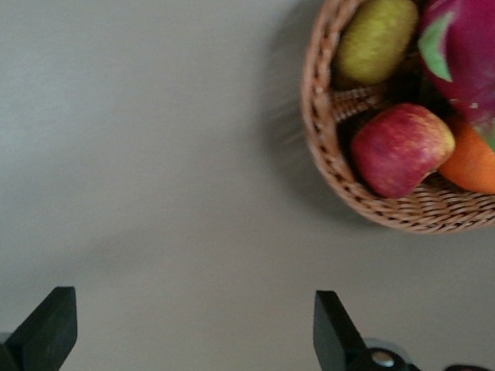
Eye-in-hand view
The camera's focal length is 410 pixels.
Is it false that the apple near (399, 148) sits right of the photo's centre? no
If the basket near (322, 125) were nudged away from the picture's centre line, which way would it travel, right or left? right
